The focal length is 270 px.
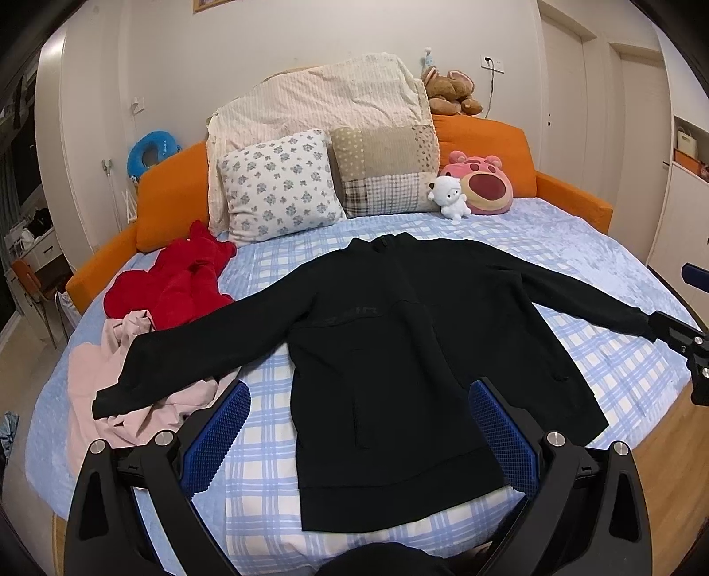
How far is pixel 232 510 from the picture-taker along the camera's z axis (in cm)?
25.5

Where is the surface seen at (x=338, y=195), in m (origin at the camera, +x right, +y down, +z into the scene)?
(-0.064, -0.404, 0.988)

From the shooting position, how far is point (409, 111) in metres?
1.001

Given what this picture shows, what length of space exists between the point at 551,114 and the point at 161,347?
93.36 inches

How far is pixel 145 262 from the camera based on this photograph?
2.891 feet

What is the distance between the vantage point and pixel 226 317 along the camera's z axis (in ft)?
1.677

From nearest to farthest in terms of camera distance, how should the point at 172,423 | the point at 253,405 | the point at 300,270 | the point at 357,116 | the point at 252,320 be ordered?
the point at 172,423
the point at 253,405
the point at 252,320
the point at 300,270
the point at 357,116

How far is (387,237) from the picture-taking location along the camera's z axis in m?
0.740

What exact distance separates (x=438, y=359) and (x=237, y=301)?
1.455 ft

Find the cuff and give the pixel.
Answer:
[638,321]

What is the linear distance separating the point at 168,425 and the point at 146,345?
15.0cm

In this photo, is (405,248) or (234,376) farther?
(405,248)

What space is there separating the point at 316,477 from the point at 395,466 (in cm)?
10.2

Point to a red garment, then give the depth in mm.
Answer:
(177,283), 607 mm

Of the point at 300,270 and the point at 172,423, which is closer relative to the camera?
the point at 172,423

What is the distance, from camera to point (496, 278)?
52.0 cm

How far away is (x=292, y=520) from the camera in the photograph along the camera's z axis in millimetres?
249

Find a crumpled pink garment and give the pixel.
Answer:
(89,380)

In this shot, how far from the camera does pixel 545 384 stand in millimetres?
337

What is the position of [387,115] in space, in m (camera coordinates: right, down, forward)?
(0.137, -0.808, 0.982)

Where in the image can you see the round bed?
[576, 247]
